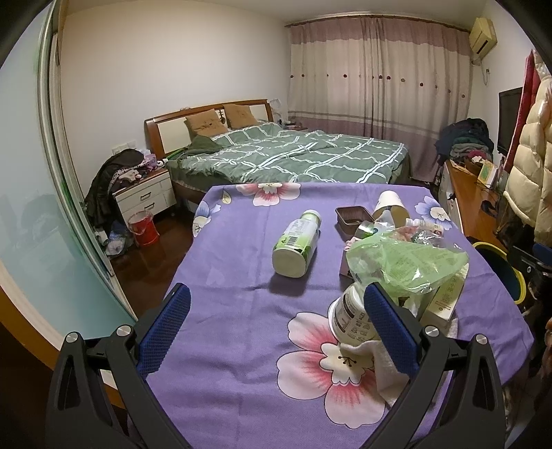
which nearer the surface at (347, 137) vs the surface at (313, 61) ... the surface at (347, 137)
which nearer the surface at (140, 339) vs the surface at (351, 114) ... the surface at (140, 339)
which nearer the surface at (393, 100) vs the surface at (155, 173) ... the surface at (155, 173)
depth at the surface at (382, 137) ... 2.67 m
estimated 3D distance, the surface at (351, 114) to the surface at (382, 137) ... 0.62 m
